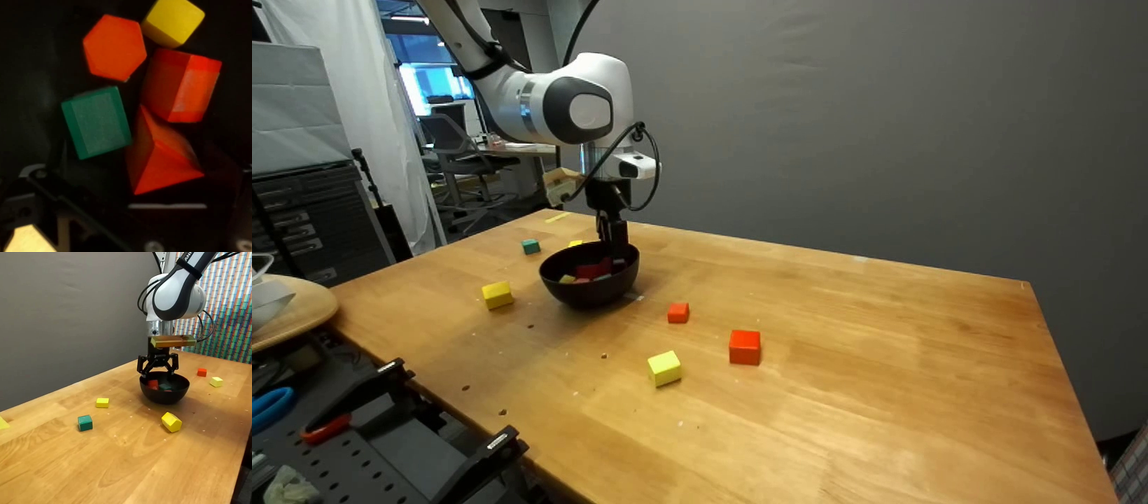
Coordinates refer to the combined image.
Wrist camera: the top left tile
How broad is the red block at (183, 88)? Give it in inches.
1.7
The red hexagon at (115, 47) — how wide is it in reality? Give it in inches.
1.5
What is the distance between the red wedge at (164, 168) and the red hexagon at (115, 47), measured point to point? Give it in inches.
3.0
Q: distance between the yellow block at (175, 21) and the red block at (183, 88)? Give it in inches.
1.6
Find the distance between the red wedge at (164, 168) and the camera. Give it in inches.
5.8
